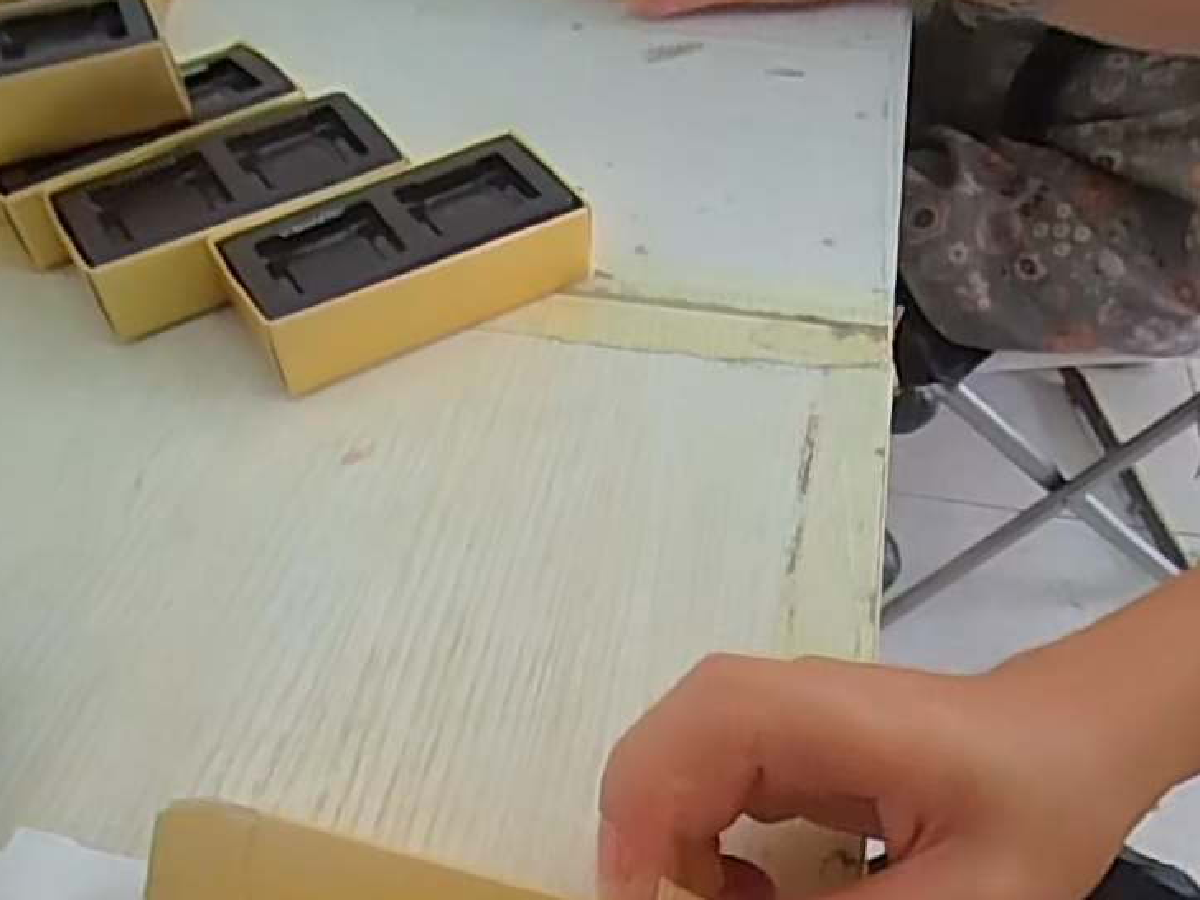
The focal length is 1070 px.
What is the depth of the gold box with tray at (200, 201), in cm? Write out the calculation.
Edges: (81, 270), (394, 144)
Physical size ≈ 12.1 cm
Size in pixels = √((394 − 81)² + (270 − 144)²) = 337 px
Depth = focal length × physical size / size in pixels = 1070 × 12.1 / 337 = 38.4 cm
